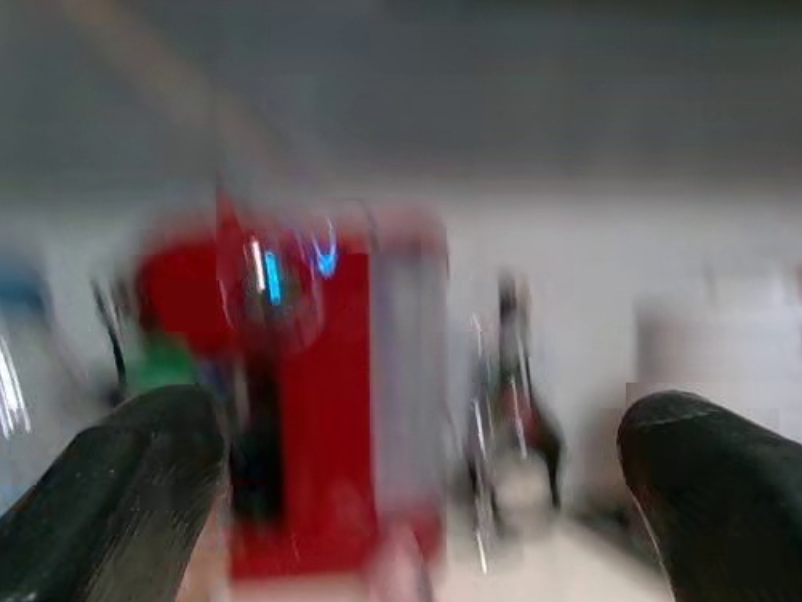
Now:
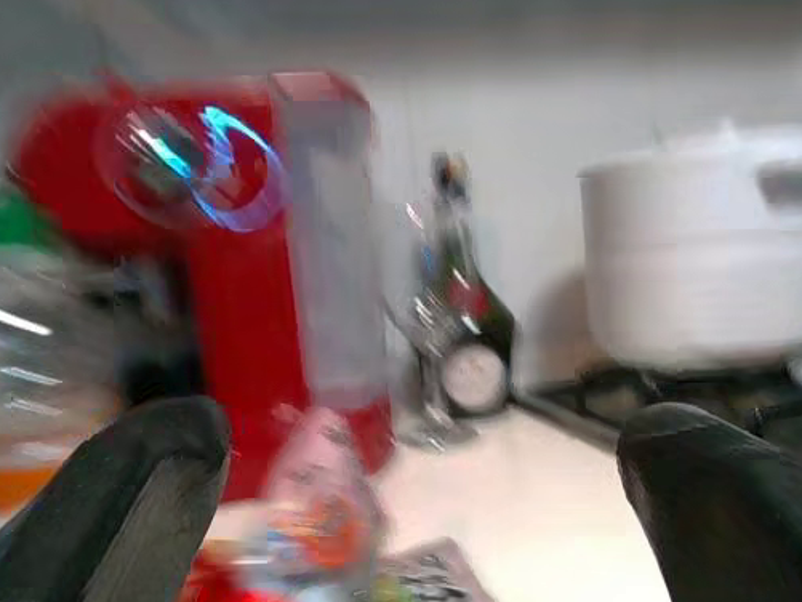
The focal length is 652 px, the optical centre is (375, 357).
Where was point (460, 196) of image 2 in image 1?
[521, 318]
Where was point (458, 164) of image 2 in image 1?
[521, 290]
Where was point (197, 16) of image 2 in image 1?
[298, 145]
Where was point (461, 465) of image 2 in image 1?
[508, 574]
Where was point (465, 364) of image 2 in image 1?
[514, 471]
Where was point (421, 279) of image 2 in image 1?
[480, 388]
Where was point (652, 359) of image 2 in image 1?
hidden
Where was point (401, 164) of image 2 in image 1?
[467, 281]
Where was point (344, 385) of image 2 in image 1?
[407, 491]
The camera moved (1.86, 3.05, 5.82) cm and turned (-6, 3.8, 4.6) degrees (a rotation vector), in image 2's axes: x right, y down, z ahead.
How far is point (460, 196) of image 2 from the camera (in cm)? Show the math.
In image 1: (521, 318)
Lens distortion: small
Without the rotation = (521, 318) rotated by (6, -3.8, -4.6) degrees = (471, 240)
Shift in y = 240 - 196 = 44 px
Pixels from centre = 240 - 357 = -117 px
Depth = (focal length · move down - pixels from centre · move ahead) / shift = (652 · 3.05 - (-117) · 5.82) / 44 = (1988.6 - (-680.94)) / 44 = 2669.54 / 44 = 60.7 cm
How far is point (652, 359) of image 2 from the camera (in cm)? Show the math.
In image 1: hidden, so can't triangulate
Depth ≈ 51.6 cm
